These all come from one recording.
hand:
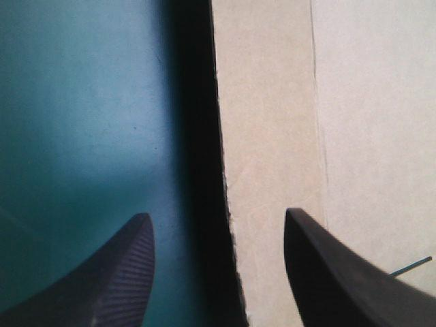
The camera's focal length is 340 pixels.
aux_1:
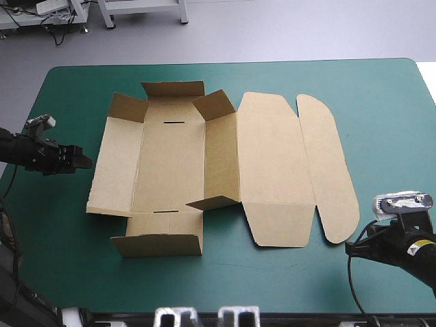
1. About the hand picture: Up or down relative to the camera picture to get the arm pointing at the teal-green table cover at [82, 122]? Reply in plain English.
Up, as the camera sees it.
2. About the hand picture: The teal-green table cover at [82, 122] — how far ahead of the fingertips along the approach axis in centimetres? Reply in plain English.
6.0 cm ahead.
